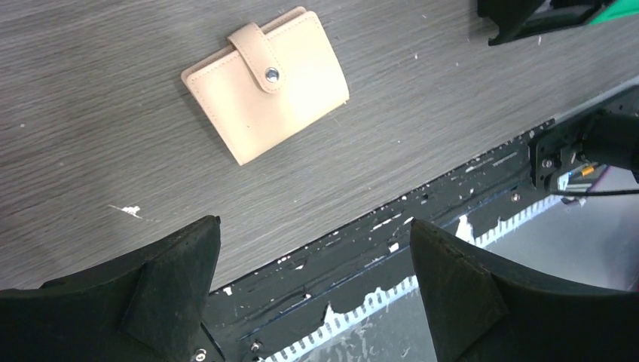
left or right of the jaws: the snapped-shut card holder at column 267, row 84
Return JSON. -> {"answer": "left"}
How far must I push the gripper forward so the fingertips line up with the snapped-shut card holder (mm)? Return JSON. -> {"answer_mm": 115}
